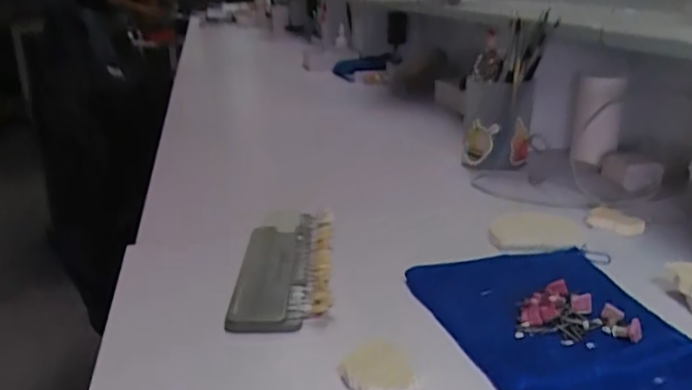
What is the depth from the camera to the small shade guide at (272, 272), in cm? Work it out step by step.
Opposite edges: (280, 212), (279, 332)
Actual size across the view ≈ 9.3 cm
Size in pixels = √((280 − 279)² + (332 − 212)²) = 120 px
Focal length ≈ 590 px
Depth = focal length × actual size ÷ size in pixels = 590 × 9.3 ÷ 120 = 45.7 cm
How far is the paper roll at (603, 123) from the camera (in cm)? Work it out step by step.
Opposite edges: (603, 77), (589, 164)
Actual size across the view ≈ 10.1 cm
Size in pixels = √((603 − 589)² + (164 − 77)²) = 88 px
Depth = focal length × actual size ÷ size in pixels = 590 × 10.1 ÷ 88 = 67.7 cm
